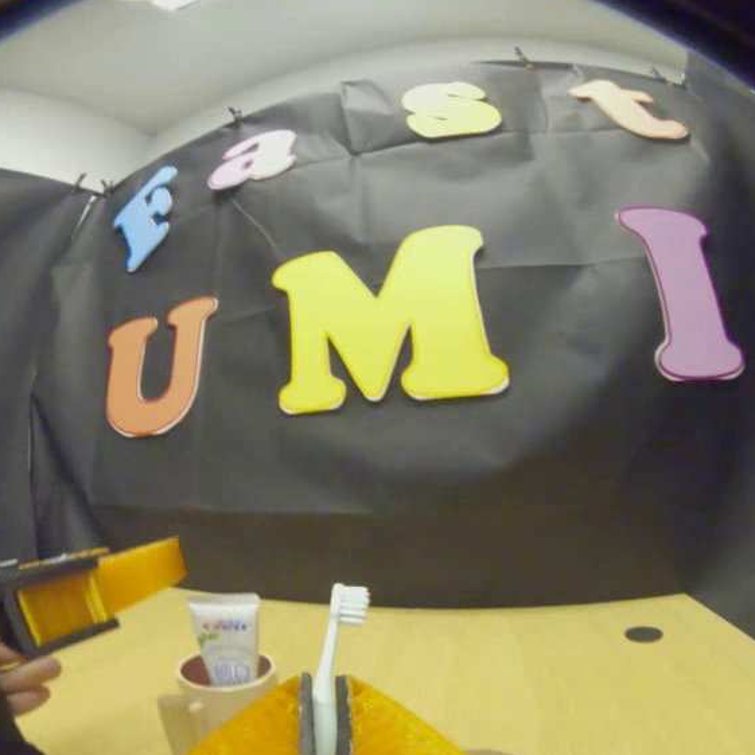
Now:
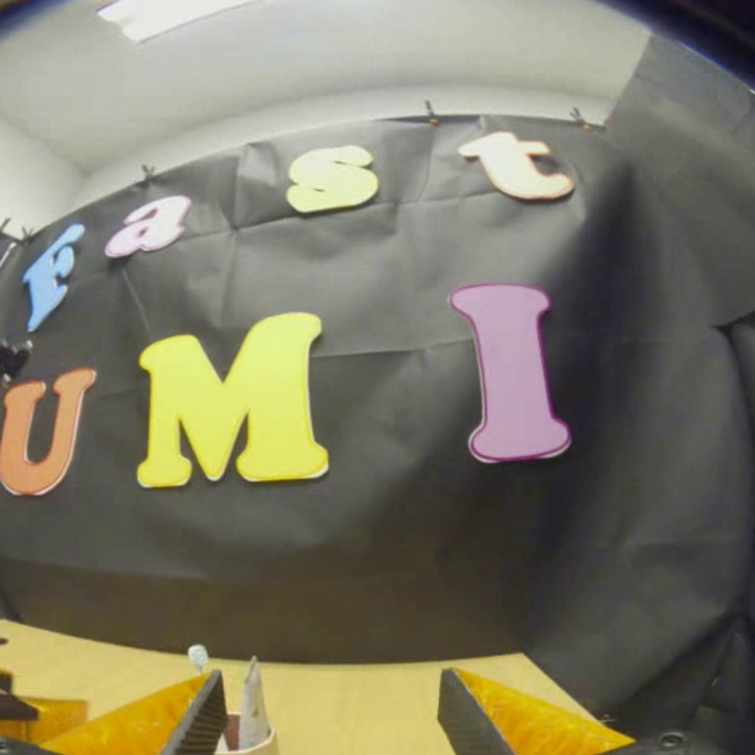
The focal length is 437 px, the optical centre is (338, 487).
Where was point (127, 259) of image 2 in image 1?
[235, 189]
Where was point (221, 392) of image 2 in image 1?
[375, 306]
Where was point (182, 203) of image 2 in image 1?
[286, 136]
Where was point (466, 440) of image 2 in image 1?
[653, 356]
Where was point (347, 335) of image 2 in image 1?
[509, 249]
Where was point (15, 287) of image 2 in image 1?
[105, 233]
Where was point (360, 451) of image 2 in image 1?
[541, 365]
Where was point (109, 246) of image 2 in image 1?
[212, 180]
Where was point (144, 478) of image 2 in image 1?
[288, 404]
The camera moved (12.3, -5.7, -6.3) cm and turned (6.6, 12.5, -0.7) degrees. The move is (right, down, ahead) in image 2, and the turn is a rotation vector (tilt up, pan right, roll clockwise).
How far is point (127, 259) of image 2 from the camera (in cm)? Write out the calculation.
Match in image 1: (235, 189)
Lens distortion: too large to triangulate
Depth by eye ≈ 81.9 cm
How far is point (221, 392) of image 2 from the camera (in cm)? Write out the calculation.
Match in image 1: (375, 306)
Lens distortion: too large to triangulate
Depth by eye ≈ 71.2 cm
